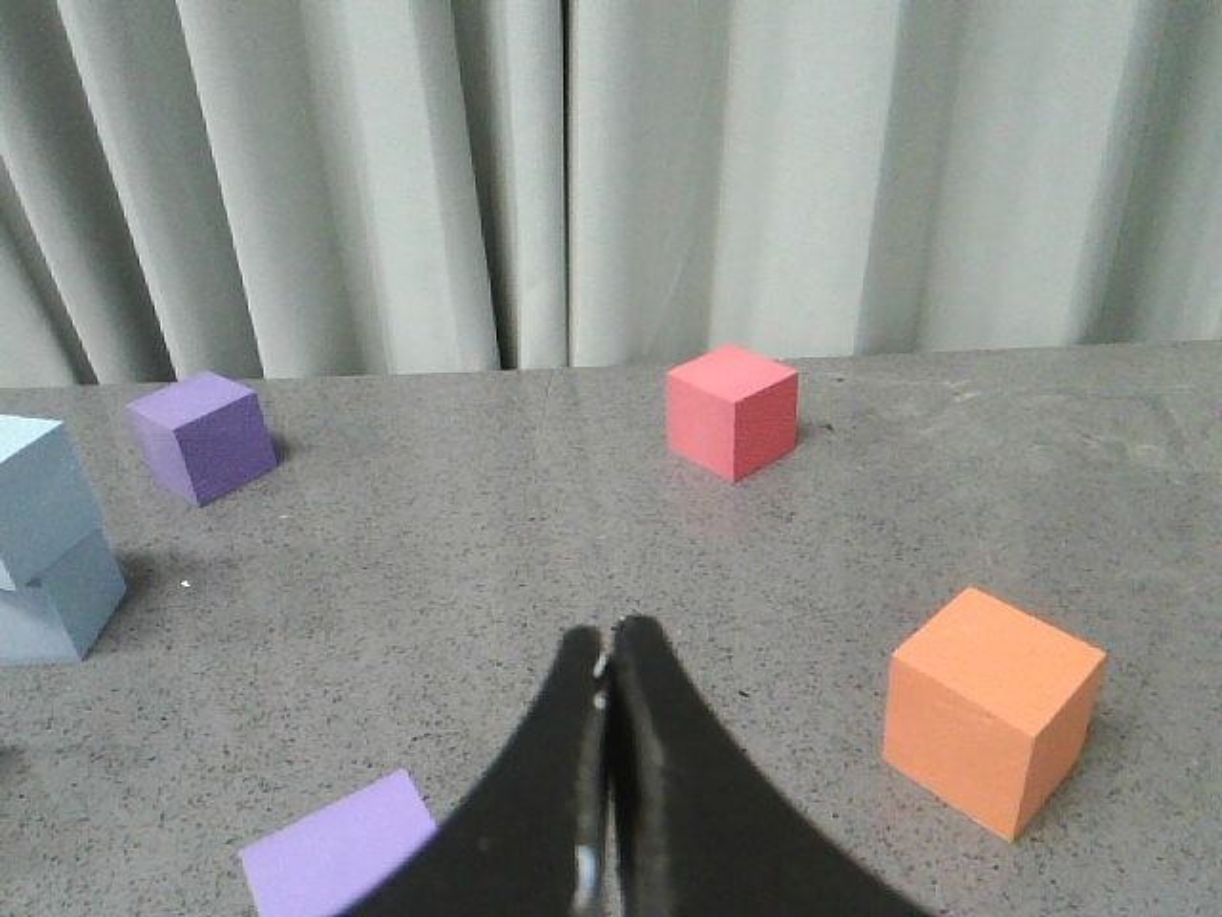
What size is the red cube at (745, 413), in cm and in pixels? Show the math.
True span ≈ 8.2 cm
Edges: (669, 413), (795, 413)
Apparent span = 795 - 669 = 126 px
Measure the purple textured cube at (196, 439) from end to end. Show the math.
True span ≈ 8.3 cm
Edges: (147, 462), (260, 411)
Apparent span = √((260 - 147)² + (462 - 411)²) = 124 px
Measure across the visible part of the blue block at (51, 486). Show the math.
True span ≈ 7.2 cm
Edges: (51, 421), (51, 564)
Apparent span = 564 - 421 = 143 px
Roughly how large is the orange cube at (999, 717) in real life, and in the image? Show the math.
True span ≈ 8.7 cm
Edges: (892, 664), (1077, 756)
Apparent span = √((1077 - 892)² + (756 - 664)²) = 207 px
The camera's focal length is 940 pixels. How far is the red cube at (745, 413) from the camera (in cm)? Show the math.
Depth = focal length · true span / apparent span = 940 · 8.2 / 126 = 61.2 cm
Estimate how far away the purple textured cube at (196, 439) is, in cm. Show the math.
Depth = focal length · true span / apparent span = 940 · 8.3 / 124 = 62.9 cm
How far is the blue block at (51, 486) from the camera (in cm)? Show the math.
Depth = focal length · true span / apparent span = 940 · 7.2 / 143 = 47.3 cm
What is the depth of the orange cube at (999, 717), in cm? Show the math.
Depth = focal length · true span / apparent span = 940 · 8.7 / 207 = 39.5 cm
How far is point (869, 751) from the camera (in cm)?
41.7
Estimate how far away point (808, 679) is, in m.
0.457
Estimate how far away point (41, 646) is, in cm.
49.2
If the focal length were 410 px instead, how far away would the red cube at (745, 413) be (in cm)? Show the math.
Depth = focal length · true span / apparent span = 410 · 8.2 / 126 = 26.7 cm
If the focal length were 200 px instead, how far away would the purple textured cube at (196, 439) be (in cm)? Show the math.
Depth = focal length · true span / apparent span = 200 · 8.3 / 124 = 13.4 cm
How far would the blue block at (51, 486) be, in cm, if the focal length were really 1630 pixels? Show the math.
Depth = focal length · true span / apparent span = 1630 · 7.2 / 143 = 82.1 cm
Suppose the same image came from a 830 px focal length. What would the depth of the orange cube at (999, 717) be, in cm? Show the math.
Depth = focal length · true span / apparent span = 830 · 8.7 / 207 = 34.9 cm
